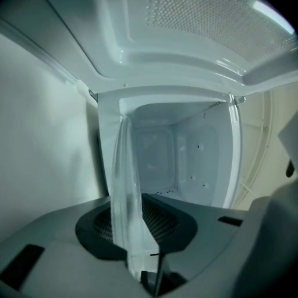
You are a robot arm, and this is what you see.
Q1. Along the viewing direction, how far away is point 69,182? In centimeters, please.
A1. 5.9cm

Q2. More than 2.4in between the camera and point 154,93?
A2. Yes

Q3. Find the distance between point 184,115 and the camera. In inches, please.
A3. 8.7in

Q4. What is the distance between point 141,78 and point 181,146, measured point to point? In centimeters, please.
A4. 30.4cm

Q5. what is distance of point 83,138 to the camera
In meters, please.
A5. 0.089m

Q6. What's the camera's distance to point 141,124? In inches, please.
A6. 12.1in

